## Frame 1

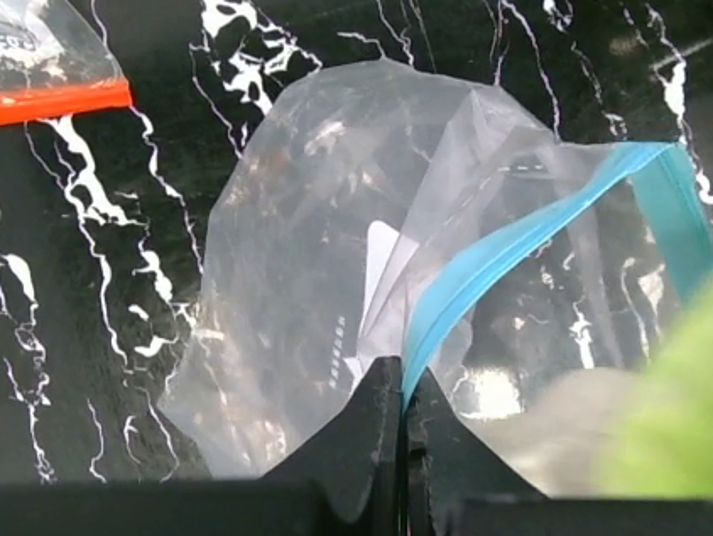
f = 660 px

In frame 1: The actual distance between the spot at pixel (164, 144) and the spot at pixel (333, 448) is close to 30 cm.
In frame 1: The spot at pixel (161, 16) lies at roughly 35 cm from the camera.
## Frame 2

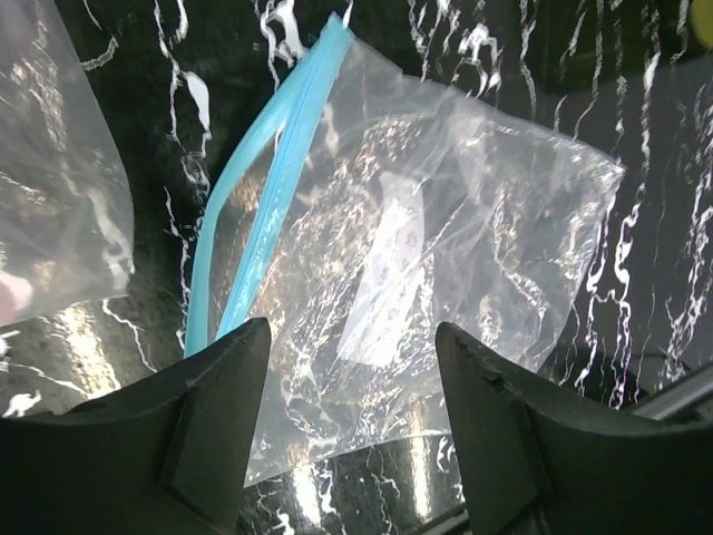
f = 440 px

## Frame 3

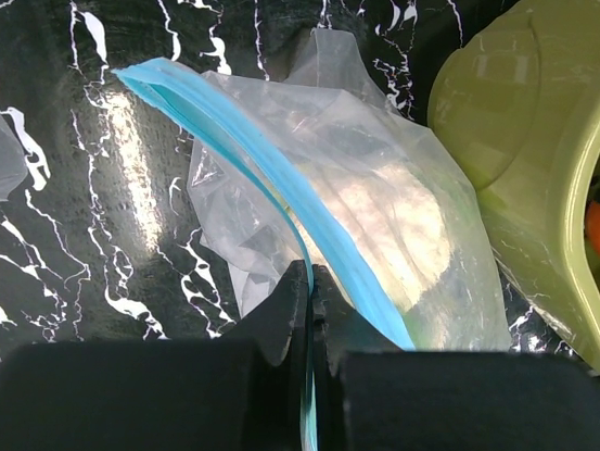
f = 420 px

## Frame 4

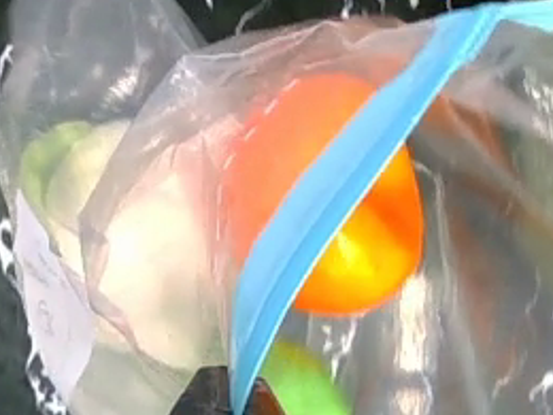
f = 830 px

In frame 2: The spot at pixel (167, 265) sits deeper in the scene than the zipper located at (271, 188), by 4 cm.
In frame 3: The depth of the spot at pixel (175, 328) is 34 cm.
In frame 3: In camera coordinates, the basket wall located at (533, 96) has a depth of 17 cm.
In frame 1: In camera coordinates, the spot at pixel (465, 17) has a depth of 35 cm.
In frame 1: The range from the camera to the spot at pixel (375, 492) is 8 cm.
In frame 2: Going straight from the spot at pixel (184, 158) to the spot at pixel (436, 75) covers 16 cm.
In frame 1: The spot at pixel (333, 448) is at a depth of 9 cm.
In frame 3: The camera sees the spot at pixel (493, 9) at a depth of 28 cm.
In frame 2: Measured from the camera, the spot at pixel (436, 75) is 27 cm away.
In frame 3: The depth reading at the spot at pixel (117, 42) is 25 cm.
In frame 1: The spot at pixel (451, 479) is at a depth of 8 cm.
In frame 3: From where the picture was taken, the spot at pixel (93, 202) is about 29 cm away.
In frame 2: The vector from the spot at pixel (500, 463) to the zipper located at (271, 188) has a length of 15 cm.
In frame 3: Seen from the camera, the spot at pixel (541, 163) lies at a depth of 16 cm.
